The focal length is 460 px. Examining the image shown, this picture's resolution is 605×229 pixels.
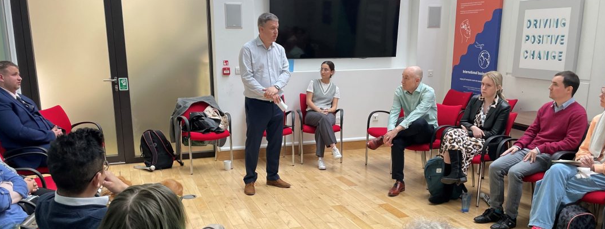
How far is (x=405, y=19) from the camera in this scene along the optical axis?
6367 mm

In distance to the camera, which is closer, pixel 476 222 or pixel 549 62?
pixel 476 222

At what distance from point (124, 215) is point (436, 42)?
569cm

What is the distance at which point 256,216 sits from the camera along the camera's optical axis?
393cm

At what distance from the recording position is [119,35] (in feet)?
17.3

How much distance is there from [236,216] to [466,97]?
324cm

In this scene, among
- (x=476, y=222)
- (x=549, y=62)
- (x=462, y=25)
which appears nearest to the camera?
(x=476, y=222)

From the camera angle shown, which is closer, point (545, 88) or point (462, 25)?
point (545, 88)

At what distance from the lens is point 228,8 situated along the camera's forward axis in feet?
17.7

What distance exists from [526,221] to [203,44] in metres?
3.99

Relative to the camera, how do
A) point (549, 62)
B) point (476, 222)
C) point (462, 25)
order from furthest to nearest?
point (462, 25), point (549, 62), point (476, 222)

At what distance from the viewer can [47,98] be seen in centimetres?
523

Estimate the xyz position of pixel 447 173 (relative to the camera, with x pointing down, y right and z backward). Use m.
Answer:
(0.55, 1.34, -4.24)

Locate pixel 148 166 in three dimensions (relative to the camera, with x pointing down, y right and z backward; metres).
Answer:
(0.61, -1.81, -5.36)

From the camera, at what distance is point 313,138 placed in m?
6.15

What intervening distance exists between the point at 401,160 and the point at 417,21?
242 centimetres

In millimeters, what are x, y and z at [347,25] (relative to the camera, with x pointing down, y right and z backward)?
(-1178, 599, -6052)

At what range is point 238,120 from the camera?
226 inches

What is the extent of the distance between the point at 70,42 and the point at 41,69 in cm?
45

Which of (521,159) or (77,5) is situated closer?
(521,159)

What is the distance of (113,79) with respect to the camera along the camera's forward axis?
5347mm

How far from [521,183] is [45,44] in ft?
16.5

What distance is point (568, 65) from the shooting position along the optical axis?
459cm
